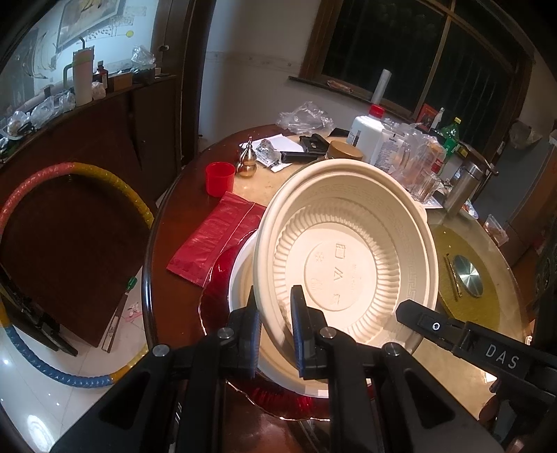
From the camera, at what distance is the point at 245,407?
169 millimetres

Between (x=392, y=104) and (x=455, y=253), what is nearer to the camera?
(x=455, y=253)

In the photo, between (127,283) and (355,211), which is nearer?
(355,211)

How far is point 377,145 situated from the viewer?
327mm

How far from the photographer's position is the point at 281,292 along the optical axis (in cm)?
13.8

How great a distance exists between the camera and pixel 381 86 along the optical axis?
1.108m

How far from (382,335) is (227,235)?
232 mm

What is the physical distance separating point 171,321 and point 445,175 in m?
1.854

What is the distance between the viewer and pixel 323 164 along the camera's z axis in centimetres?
12.9

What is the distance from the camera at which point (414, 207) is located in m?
0.143

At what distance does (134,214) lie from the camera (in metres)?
0.868

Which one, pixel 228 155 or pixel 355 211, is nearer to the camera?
pixel 355 211

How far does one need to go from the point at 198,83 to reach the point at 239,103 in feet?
1.268

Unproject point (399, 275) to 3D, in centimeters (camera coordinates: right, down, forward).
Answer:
(10.6, 3.4, 16.2)

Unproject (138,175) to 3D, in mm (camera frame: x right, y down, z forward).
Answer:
(-751, -331, 959)

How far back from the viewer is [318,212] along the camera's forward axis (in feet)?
0.532

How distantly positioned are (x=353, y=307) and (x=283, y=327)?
85 mm

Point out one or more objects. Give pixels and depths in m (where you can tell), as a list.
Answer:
- small brass gourd (246, 160): 0.405 m
- cream plastic bowl (348, 244): 0.170 m
- red cup (219, 177): 0.347 m
- white bowl (240, 282): 0.145 m
- hula hoop (86, 174)
- round wooden table (160, 244): 0.280 m
